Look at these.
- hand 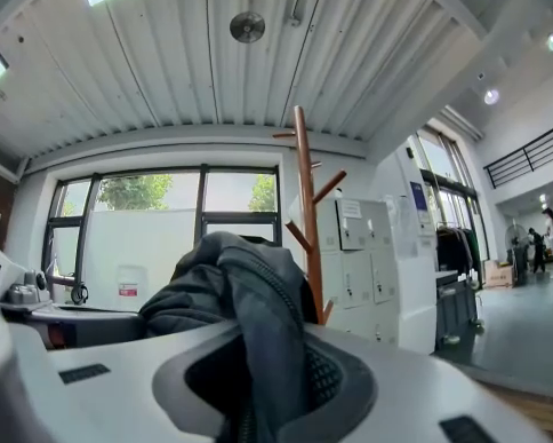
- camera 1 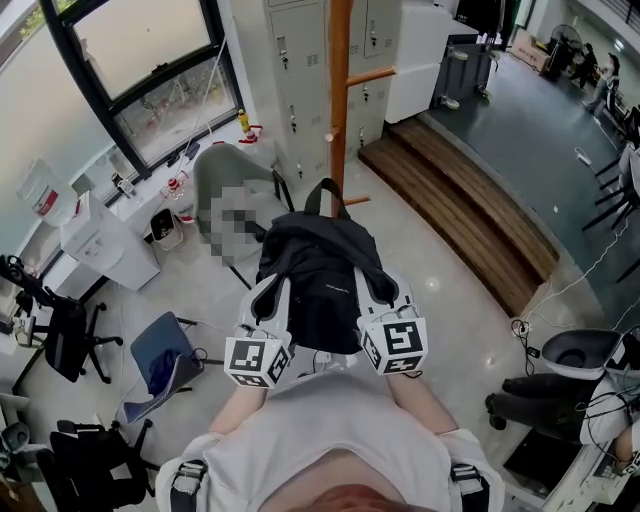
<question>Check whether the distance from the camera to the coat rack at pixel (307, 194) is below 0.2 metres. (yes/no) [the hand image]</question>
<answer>No.</answer>
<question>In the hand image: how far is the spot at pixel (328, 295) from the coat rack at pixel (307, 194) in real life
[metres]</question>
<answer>1.07 metres.</answer>
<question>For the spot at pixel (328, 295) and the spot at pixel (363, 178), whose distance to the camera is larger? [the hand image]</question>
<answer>The spot at pixel (363, 178).</answer>
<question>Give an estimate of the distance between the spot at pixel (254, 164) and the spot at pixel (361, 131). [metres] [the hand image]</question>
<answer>1.48 metres.</answer>
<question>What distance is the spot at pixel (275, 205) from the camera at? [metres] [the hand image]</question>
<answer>2.13 metres.</answer>
